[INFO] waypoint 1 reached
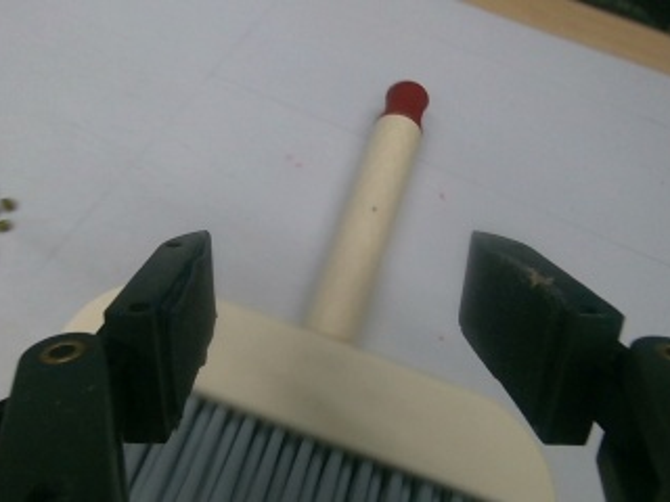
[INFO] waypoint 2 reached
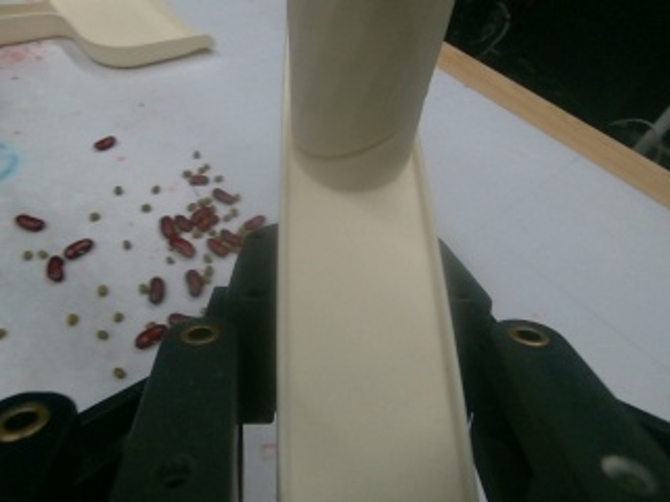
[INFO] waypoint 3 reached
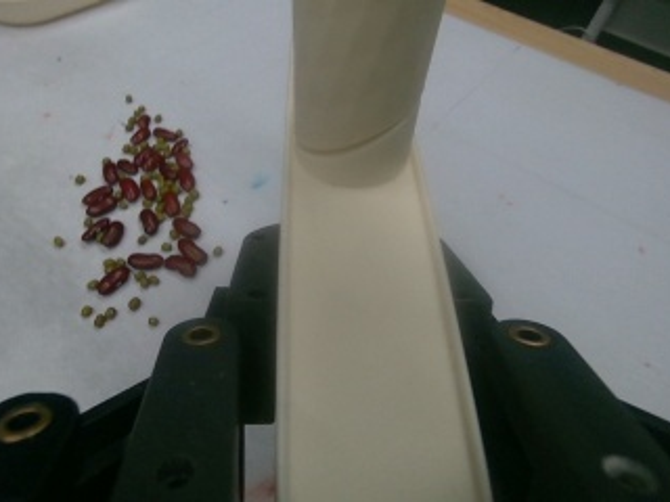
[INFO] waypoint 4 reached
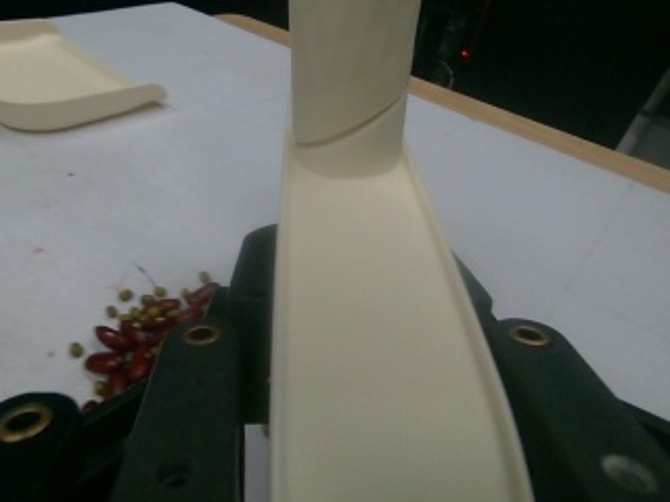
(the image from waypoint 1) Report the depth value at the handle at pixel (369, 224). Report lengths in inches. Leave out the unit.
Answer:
8.0
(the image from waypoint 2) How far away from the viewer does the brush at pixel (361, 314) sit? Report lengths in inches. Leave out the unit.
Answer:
3.1
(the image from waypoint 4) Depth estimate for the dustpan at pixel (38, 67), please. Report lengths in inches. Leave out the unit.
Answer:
13.0
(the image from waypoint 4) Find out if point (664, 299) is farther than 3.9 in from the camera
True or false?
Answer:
true
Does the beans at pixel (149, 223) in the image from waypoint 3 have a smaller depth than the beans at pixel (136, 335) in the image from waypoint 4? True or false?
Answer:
false
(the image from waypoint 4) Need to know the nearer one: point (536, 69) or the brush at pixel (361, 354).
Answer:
brush at pixel (361, 354)
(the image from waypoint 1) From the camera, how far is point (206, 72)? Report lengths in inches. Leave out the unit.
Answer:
9.3
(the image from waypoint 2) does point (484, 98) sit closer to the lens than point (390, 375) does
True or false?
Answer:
false
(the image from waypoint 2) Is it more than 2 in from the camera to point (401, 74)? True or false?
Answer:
true
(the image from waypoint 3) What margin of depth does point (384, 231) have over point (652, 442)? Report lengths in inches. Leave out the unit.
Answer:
1.4
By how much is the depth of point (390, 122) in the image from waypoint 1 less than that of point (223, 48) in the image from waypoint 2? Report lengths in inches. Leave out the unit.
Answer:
6.9
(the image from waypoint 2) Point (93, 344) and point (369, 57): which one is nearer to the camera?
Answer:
point (369, 57)
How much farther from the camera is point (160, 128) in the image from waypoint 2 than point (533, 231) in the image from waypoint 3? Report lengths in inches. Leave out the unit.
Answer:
2.4
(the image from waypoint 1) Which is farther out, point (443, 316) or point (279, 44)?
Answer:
point (279, 44)
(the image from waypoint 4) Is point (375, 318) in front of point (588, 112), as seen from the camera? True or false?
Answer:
true
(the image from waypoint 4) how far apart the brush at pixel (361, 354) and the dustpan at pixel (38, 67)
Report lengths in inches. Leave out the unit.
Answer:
15.0
